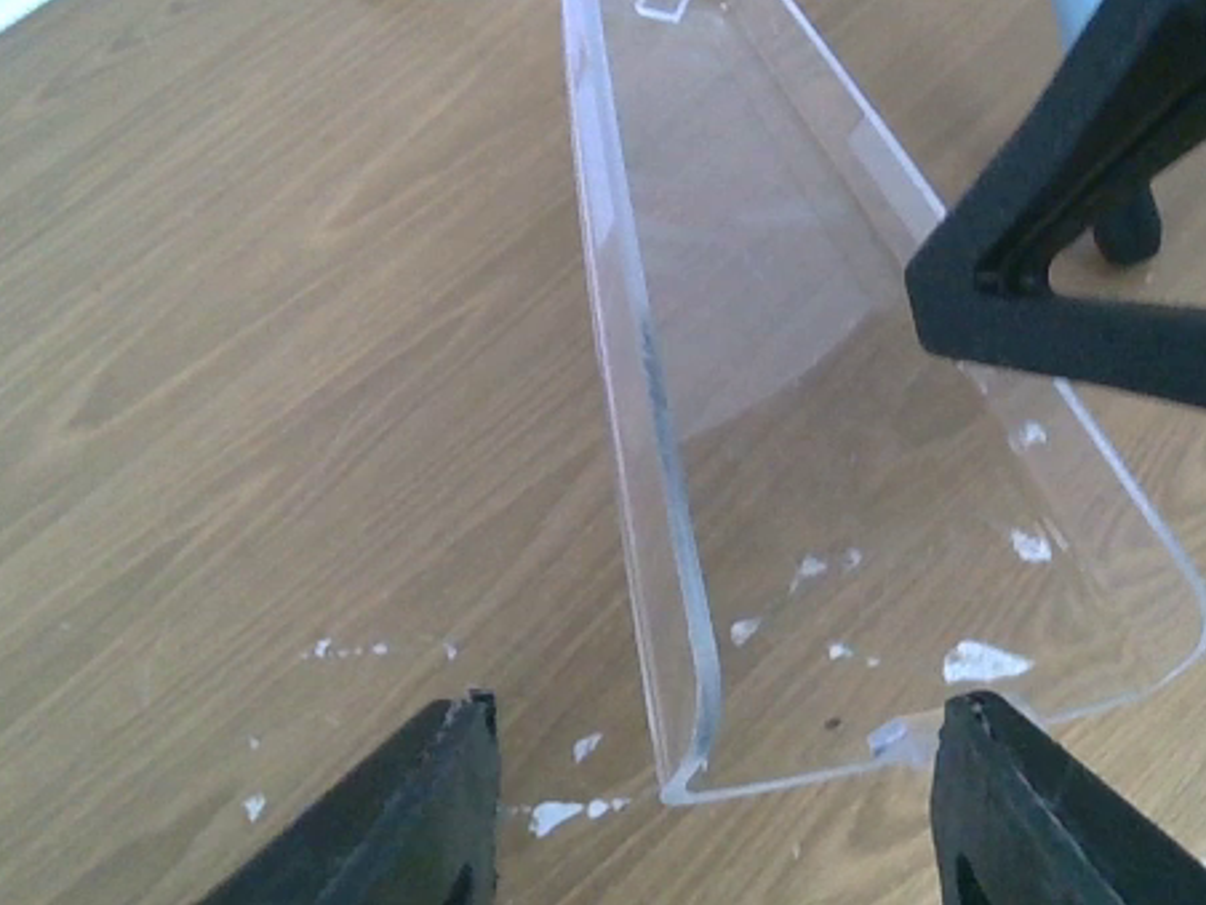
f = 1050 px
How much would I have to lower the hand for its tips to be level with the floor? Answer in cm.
17.9

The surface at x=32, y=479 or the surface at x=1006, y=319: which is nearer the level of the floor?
surface at x=32, y=479

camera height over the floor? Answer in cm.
27.8

